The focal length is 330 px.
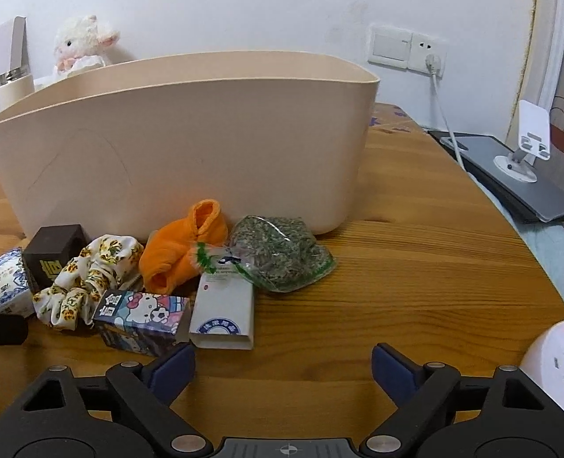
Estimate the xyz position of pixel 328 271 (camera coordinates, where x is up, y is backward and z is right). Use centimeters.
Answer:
(-2.7, -20.7, 2.9)

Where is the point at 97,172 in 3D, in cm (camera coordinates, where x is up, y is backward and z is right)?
(3.8, -18.0, -11.3)

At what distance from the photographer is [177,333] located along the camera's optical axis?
147 millimetres

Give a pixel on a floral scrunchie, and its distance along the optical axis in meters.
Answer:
(86, 274), 0.174 meters

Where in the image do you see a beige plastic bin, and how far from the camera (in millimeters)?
[184, 146], 177 millimeters

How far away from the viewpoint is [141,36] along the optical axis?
1.841ft

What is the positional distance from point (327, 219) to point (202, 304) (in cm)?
10.5

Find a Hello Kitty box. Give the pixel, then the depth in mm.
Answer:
(143, 319), 149 mm

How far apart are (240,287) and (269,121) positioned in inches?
3.66

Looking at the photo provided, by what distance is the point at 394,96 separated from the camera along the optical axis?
650mm

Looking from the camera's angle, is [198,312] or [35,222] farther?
[35,222]

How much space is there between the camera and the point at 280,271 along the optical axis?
0.185 m

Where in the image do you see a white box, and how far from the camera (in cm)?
(226, 309), 16.8 cm

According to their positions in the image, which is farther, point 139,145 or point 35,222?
point 35,222

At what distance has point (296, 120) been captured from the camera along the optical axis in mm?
176

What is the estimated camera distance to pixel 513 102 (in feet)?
2.053

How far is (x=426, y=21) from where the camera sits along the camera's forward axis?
543 mm

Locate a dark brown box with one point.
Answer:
[54, 248]

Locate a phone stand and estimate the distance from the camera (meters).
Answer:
(524, 146), 0.440 meters

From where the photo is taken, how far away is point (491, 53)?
22.16 inches

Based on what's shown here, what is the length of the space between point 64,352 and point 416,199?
1.041 feet

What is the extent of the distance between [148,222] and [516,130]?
840 mm

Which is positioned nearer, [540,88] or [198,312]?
[198,312]
